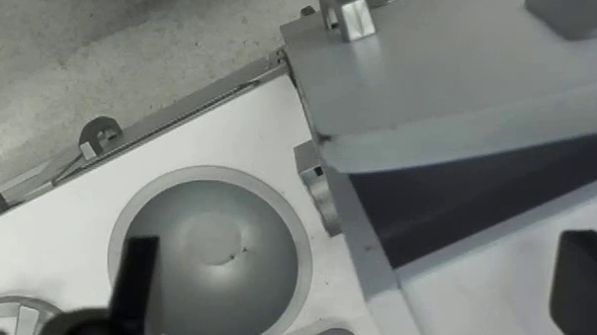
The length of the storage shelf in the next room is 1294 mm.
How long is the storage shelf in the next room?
The storage shelf in the next room is 1294 mm long.
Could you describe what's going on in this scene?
The view looks down on a white surface with a round, grey, bowl-like hollow in it, next to a grey box-like piece with a dark opening. A speckled, pale floor-like area shows at the top left. Some dark, blurry shapes are at the lower left and right edges, close to the camera.
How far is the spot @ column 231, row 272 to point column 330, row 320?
About 3.8 in.
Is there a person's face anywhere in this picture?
No, there isn't.
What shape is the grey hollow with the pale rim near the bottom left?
It's round, like a bowl.
